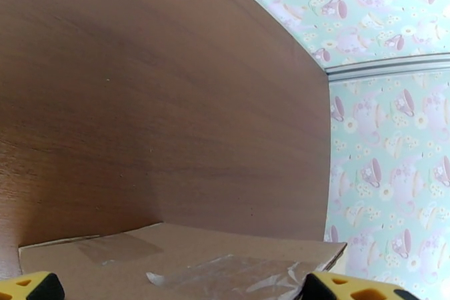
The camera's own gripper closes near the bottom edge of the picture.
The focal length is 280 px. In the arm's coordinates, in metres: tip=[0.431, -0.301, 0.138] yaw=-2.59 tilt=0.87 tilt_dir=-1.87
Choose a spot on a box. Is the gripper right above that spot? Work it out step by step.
Box: pixel (159, 284)
Spot straight below the gripper: (190, 288)
Gap right in the picture ≈ 0.005 m (as if seen from straight overhead; perspective puts the point's pixel left of the landing spot)
Gap up in the picture ≈ -0.008 m
Picture right, in the arm's axes = (cos(yaw), sin(yaw)) = (cos(-2.59), sin(-2.59)) = (-0.852, -0.524)
Picture up, in the arm's axes = (-sin(yaw), cos(yaw)) = (0.524, -0.852)
Move = gap right × picture right + gap up × picture up = 0.005 × (-0.852, -0.524) + (-0.008) × (0.524, -0.852) = (-0.008, 0.004) m
Goal = tip + move = (0.431, -0.301) + (-0.008, 0.004) = (0.423, -0.297) m
Distance to move = √((-0.008)² + 0.004²) = 0.009 m
Lined up (within 0.02 m)? 0.009 < 0.02, so yes
